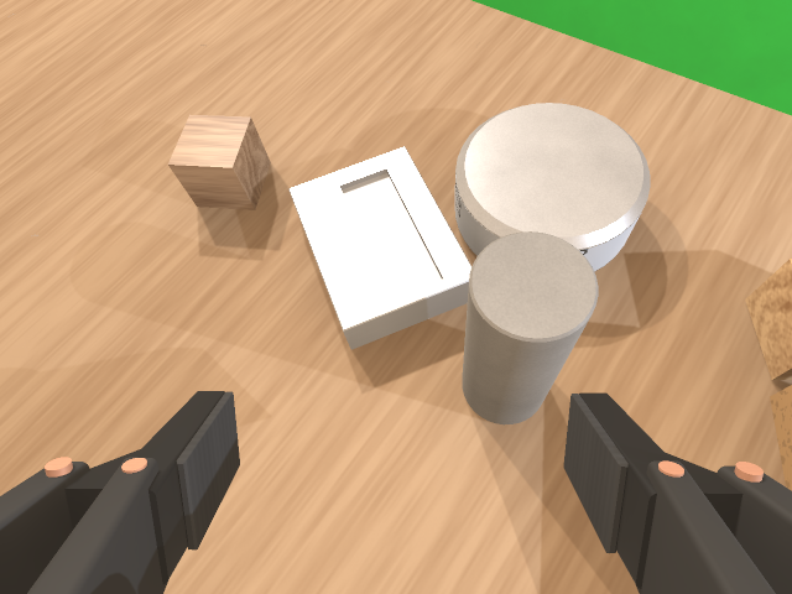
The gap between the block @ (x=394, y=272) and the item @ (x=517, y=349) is 2.4 cm.
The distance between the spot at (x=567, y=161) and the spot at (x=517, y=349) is 12.3 cm.
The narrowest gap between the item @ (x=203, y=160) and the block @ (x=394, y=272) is 2.4 cm.
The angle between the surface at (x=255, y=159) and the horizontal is 90 deg.
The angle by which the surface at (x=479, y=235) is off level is 90 deg.
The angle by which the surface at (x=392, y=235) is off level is 0 deg.
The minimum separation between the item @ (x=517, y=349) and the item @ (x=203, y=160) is 14.0 cm.
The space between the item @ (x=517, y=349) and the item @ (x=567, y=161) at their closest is 3.2 cm.
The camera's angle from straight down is 28 deg.
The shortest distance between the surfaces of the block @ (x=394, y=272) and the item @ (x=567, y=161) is 0.8 cm.
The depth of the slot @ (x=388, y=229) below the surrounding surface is 0.3 cm.
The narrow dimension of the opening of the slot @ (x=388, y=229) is 2.5 cm.
